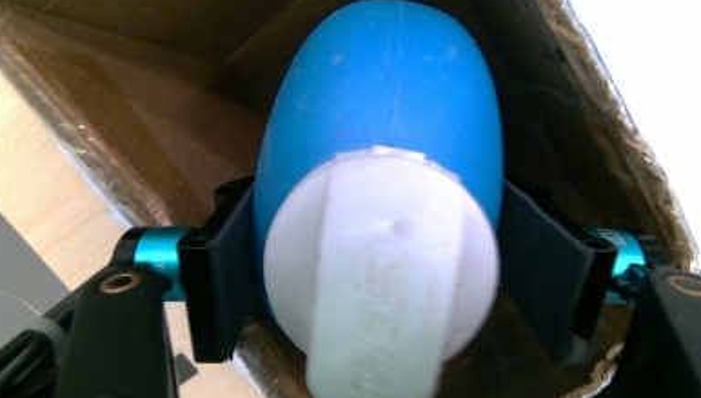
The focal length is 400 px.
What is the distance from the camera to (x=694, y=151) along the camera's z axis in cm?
23.8

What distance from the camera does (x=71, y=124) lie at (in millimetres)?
82

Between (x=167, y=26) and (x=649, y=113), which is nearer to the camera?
(x=167, y=26)

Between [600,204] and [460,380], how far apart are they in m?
0.066

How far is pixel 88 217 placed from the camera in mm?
279

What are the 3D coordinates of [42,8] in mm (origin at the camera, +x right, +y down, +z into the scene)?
(-73, -45, 92)

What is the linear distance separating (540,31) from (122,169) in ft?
0.308

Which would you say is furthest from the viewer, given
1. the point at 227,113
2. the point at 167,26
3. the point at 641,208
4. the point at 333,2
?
the point at 333,2

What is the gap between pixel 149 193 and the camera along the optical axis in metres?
0.082

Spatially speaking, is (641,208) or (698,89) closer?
(641,208)

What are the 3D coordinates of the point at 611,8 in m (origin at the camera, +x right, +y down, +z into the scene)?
(0.148, -0.108, 0.224)

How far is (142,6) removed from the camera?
0.398 ft

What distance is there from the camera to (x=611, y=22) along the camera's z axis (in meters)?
0.225

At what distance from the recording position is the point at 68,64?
9.2cm

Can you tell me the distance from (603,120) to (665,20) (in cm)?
21.0

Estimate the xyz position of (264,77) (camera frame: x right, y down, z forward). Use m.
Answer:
(-0.052, -0.073, 0.235)

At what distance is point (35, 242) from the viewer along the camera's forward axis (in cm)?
28.8

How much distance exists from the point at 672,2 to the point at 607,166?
209 millimetres

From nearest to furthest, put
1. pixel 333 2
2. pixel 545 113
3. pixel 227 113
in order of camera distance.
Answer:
pixel 545 113 → pixel 227 113 → pixel 333 2

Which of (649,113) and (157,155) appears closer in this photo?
(157,155)

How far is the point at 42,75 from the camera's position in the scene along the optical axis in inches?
3.23

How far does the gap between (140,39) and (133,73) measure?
2.7cm

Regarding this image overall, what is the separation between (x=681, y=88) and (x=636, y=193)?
20.7cm
